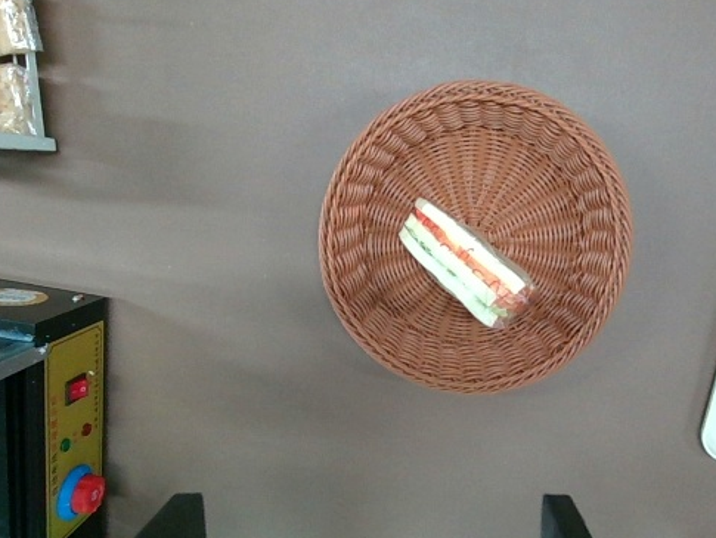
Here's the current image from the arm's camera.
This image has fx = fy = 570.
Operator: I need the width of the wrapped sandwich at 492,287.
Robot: 5.6 cm.
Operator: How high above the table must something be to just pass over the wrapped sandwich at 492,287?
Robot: 11.6 cm.
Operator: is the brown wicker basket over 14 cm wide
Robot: Yes.
